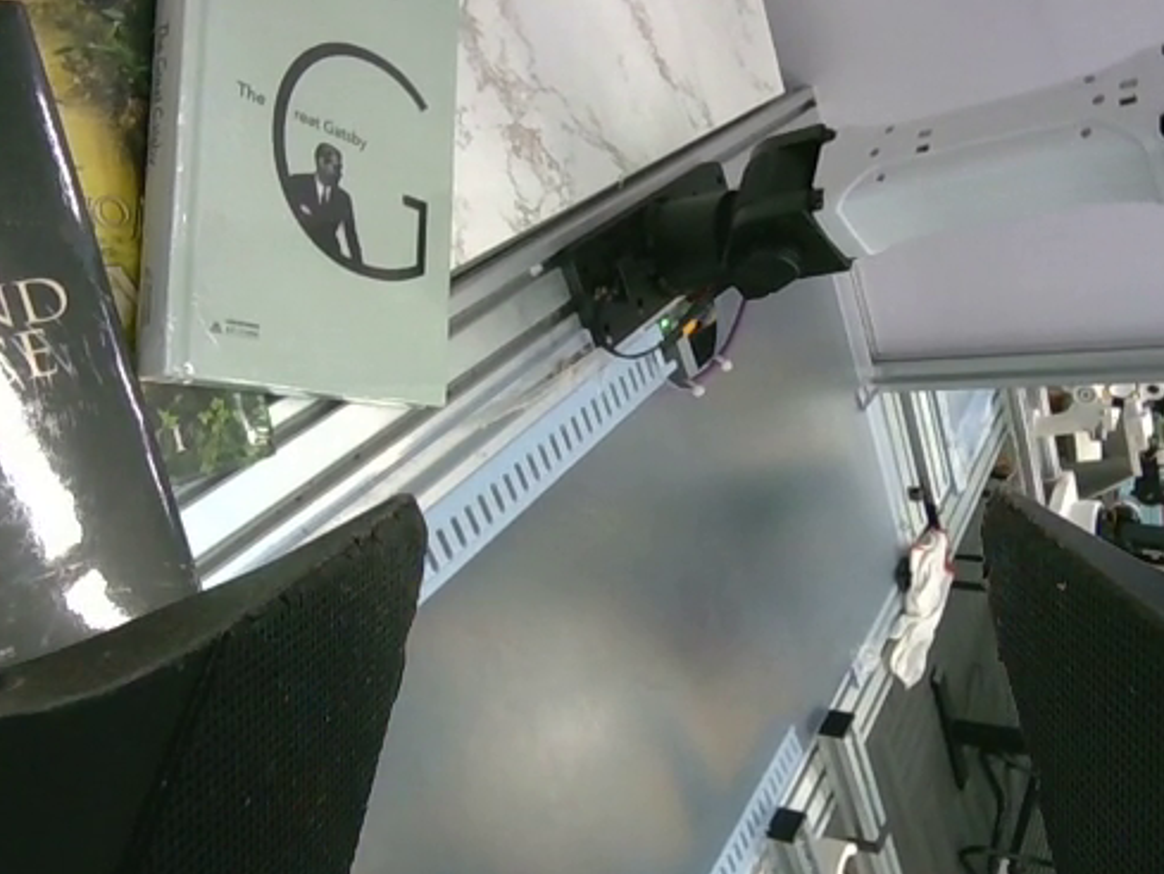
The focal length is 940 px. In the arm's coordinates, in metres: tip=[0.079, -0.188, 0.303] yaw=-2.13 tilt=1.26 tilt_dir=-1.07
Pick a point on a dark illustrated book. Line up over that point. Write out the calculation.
Dark illustrated book: at (55, 522)
Going straight down, the gripper lands at: (6, 500)
Offset right in the image ≈ 0.015 m
Offset up in the image ≈ -0.007 m
Image right, in the arm's axes = (cos(yaw), sin(yaw)) = (cos(-2.13), sin(-2.13)) = (-0.531, -0.848)
Image up, in the arm's axes = (-sin(yaw), cos(yaw)) = (0.848, -0.531)
Move = offset right × image right + offset up × image up = 0.015 × (-0.531, -0.848) + (-0.007) × (0.848, -0.531) = (-0.014, -0.009) m
New position = tip + move = (0.079, -0.188) + (-0.014, -0.009) = (0.065, -0.197) m
Length of the move = √((-0.014)² + (-0.009)²) = 0.017 m
Lined up before moving (within 0.02 m)? 0.017 < 0.02, so yes
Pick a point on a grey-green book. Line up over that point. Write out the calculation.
Grey-green book: at (303, 63)
Going straight down, the gripper lands at: (6, 500)
Offset right in the image ≈ 0.096 m
Offset up in the image ≈ 0.183 m
Image right, in the arm's axes = (cos(yaw), sin(yaw)) = (cos(-2.13), sin(-2.13)) = (-0.531, -0.848)
Image up, in the arm's axes = (-sin(yaw), cos(yaw)) = (0.848, -0.531)
Move = offset right × image right + offset up × image up = 0.096 × (-0.531, -0.848) + 0.183 × (0.848, -0.531) = (0.104, -0.179) m
New position = tip + move = (0.079, -0.188) + (0.104, -0.179) = (0.183, -0.367) m
Length of the move = √(0.104² + (-0.179)²) = 0.207 m
Lined up before moving (within 0.02 m)? 0.207 ≥ 0.02, so no
